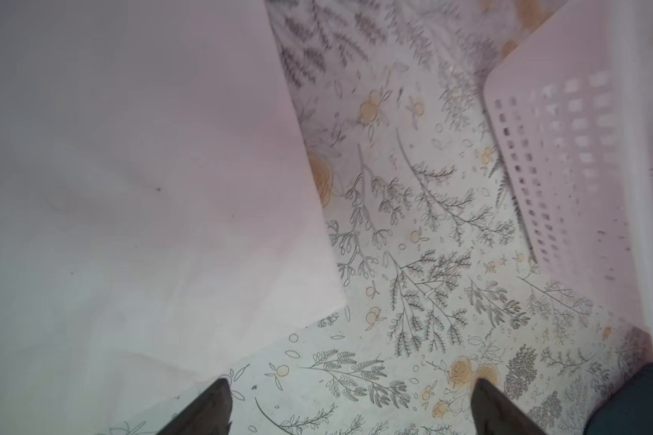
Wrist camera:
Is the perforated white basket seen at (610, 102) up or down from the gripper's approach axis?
up
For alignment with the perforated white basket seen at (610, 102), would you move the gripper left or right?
right
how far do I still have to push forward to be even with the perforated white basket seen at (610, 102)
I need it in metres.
0.078 m
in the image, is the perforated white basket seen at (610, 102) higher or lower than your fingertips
higher
